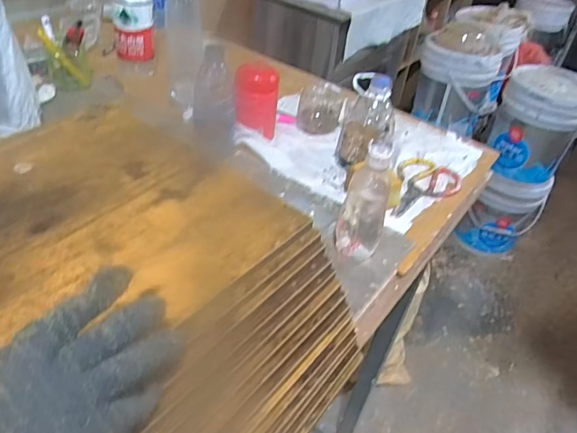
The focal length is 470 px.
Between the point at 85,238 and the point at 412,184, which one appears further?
the point at 412,184

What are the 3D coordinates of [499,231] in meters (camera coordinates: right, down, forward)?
(0.872, 0.063, 1.920)

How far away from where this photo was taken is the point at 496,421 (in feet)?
4.57

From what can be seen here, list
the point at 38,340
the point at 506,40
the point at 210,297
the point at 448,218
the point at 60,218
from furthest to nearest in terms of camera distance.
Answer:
1. the point at 506,40
2. the point at 448,218
3. the point at 60,218
4. the point at 210,297
5. the point at 38,340

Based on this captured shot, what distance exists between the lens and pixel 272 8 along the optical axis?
166.3cm

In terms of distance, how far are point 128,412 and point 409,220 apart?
56.3 cm

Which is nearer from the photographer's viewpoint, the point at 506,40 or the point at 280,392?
the point at 280,392

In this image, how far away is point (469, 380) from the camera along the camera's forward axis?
59.08 inches

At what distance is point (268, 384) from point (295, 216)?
0.521 ft

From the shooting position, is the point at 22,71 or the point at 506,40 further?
the point at 506,40

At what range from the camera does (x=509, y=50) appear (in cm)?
188.0

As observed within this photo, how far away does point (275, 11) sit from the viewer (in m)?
1.66

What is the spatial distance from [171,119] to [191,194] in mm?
540

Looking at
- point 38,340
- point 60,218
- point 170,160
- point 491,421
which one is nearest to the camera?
point 38,340

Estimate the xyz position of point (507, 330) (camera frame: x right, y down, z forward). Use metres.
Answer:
(0.794, 0.415, 1.687)

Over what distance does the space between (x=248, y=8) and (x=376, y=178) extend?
1333 millimetres

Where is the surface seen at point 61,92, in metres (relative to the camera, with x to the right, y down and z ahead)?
(-0.455, -0.249, 0.933)

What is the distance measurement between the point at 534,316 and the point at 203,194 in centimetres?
163.9

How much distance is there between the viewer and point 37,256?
1.263 ft

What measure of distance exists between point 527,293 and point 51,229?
1.84 meters

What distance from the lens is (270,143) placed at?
88.5 centimetres

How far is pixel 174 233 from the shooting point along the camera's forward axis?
0.43 meters

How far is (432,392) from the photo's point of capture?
1.45 m
